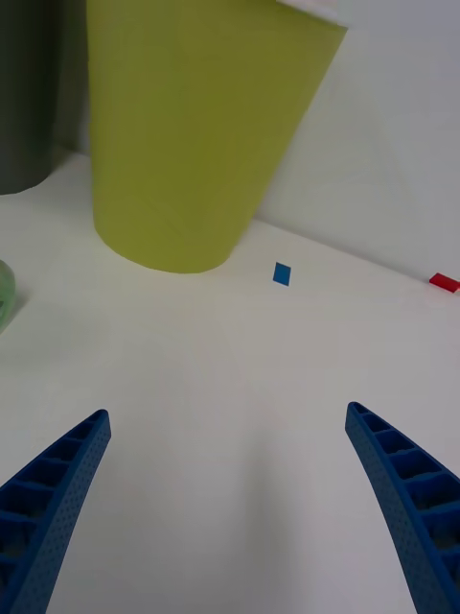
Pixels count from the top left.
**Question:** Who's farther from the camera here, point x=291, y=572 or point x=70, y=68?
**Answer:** Point x=70, y=68 is the farther one.

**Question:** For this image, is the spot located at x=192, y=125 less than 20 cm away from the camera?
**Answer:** no

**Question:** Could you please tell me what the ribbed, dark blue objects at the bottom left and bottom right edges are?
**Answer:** They appear to be the fingers of the gripper that the camera is mounted on.

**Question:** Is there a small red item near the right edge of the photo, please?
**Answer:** Yes, there is.

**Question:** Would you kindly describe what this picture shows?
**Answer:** A gripper's two fingers reach over a white surface with a large yellow-green tapered object, a dark object, part of a rounded green item, and small blue and red pieces near a pale wall.

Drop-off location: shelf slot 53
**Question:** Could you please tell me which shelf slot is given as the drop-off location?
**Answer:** The drop-off location is shelf slot 53.

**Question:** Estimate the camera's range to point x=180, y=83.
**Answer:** Roughly 24.5 cm.

